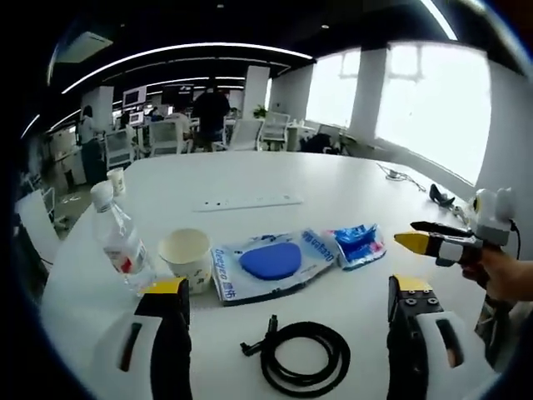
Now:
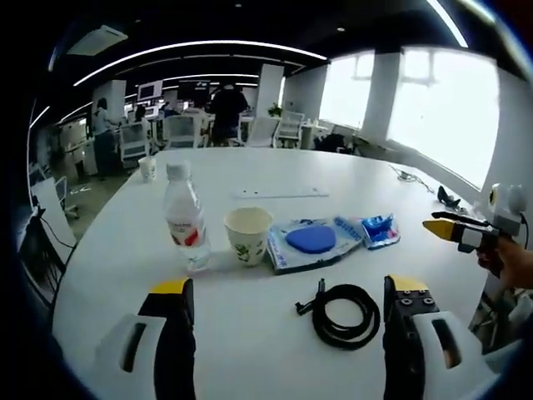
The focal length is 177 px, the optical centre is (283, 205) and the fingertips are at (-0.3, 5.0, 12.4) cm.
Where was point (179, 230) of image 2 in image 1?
[112, 257]
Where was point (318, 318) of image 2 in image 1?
[268, 363]
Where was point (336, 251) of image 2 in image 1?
[300, 276]
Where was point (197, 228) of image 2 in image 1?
[129, 256]
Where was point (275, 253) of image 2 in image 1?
[221, 281]
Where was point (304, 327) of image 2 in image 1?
[252, 371]
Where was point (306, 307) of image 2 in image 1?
[253, 348]
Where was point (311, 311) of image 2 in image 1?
[259, 353]
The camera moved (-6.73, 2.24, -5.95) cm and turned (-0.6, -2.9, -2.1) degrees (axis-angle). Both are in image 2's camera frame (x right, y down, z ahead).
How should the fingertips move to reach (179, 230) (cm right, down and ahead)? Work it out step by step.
In image 1: (112, 257)
Lens distortion: too large to triangulate
Depth ≈ 20.2 cm
Right of the camera ≈ -13.7 cm
Down from the camera ≈ 3.3 cm
Offset = (right, down, depth) - fingertips = (-13.7, 3.3, 20.2) - (-0.3, 5.0, 12.4) = (-13.4, -1.7, 7.8) cm
Would the fingertips close on that exact spot? no
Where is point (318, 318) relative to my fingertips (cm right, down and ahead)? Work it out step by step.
In image 1: (268, 363)
Lens distortion: too large to triangulate
Depth ≈ 20.2 cm
Right of the camera ≈ 4.9 cm
Down from the camera ≈ 15.6 cm
Offset = (right, down, depth) - fingertips = (4.9, 15.6, 20.2) - (-0.3, 5.0, 12.4) = (5.2, 10.6, 7.8) cm
Would the fingertips close on that exact spot? no
